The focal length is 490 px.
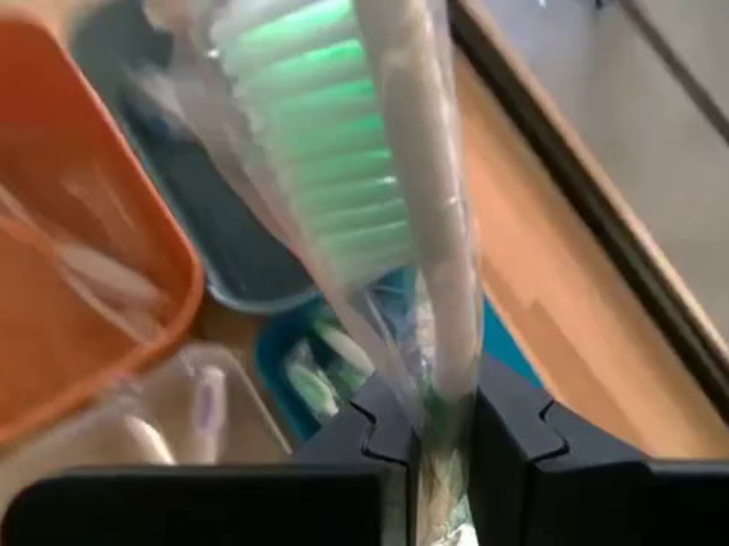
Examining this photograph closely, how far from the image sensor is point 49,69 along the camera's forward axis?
11.53 inches

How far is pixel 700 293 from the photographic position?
1347 millimetres

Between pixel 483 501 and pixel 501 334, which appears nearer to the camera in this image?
pixel 483 501

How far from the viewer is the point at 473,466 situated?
0.265 feet

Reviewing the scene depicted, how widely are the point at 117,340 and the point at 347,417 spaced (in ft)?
0.85

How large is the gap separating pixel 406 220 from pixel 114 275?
251 mm

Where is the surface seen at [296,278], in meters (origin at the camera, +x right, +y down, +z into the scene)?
(-0.044, 0.003, 0.326)

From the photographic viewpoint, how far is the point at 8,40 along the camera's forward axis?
27.9cm

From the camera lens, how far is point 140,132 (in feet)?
1.06

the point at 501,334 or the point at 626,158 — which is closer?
the point at 501,334

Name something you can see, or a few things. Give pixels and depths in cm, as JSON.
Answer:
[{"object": "green-bristled toothbrush", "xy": [385, 181], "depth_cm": 8.0}]

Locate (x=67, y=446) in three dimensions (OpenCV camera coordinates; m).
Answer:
(-0.140, 0.082, 0.239)

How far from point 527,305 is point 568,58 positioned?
144.2cm

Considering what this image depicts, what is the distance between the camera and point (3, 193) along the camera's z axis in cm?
30.7

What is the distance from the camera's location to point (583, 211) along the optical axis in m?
0.37

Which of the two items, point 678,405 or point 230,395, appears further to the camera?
point 678,405

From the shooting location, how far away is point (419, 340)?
82 millimetres

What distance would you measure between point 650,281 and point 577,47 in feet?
4.73
